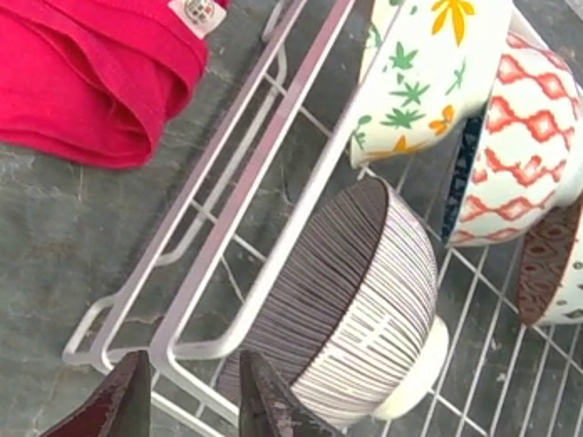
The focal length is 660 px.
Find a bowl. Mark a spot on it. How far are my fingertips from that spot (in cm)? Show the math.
Where the fingertips would meet: pixel (192, 366), depth ~ 14.9 cm
Bowl: pixel (521, 161), depth ~ 29.7 cm
Forward = object depth - fingertip depth = 29.7 - 14.9 = 14.8 cm
Right of the fingertips ~ 14.8 cm
Down from the fingertips ~ -7.4 cm
Straight-line distance = sqrt(forward**2 + right**2 + down**2) = sqrt(14.8**2 + 14.8**2 + (-7.4)**2) = 22.2 cm
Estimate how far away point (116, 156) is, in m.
0.314
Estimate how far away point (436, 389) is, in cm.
42.4
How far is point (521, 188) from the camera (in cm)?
30.3
